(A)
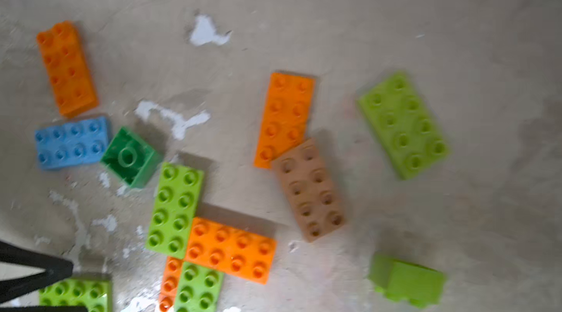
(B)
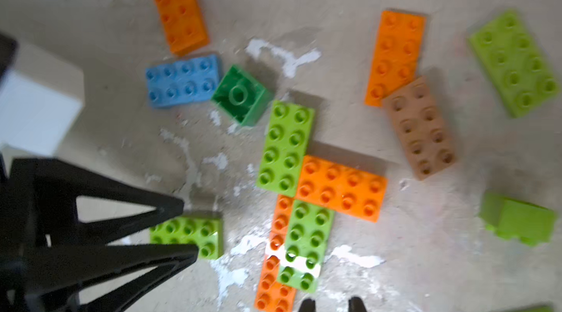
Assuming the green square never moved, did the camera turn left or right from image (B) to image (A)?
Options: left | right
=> right
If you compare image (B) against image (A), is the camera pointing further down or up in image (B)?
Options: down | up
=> down
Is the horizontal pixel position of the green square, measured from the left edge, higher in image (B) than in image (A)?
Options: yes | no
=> yes
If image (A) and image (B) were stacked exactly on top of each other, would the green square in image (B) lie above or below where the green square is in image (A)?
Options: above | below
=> above
